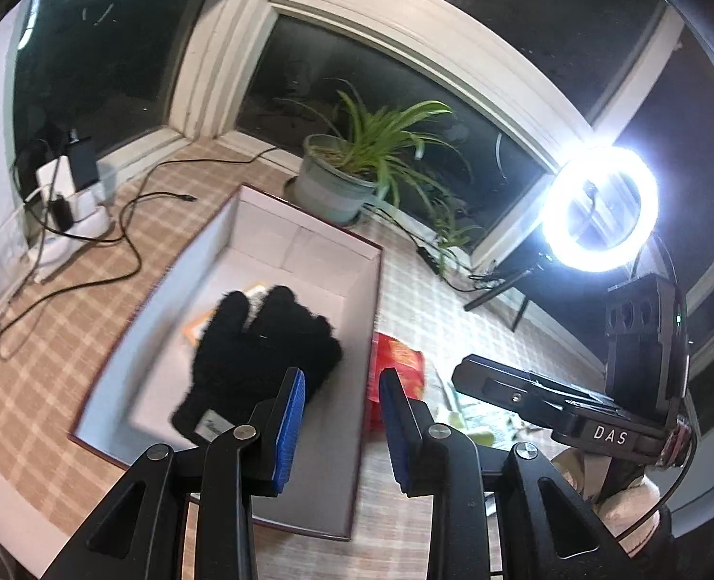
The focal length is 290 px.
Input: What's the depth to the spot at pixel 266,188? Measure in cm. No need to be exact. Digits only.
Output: 49
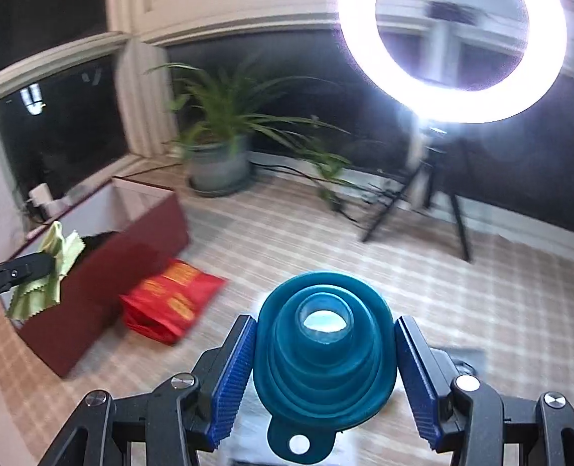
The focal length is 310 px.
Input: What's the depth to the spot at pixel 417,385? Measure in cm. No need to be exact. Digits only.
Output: 8
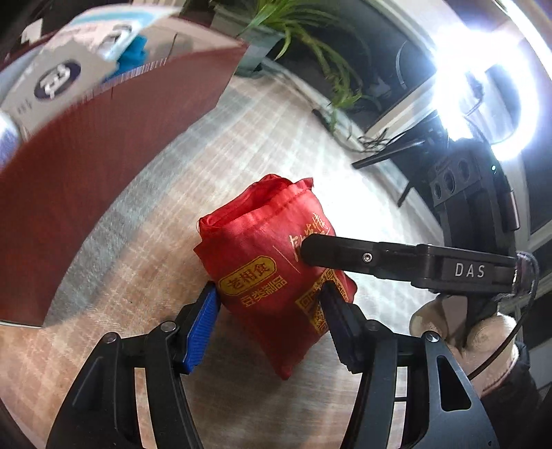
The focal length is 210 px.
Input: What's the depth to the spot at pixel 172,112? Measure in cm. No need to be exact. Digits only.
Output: 14
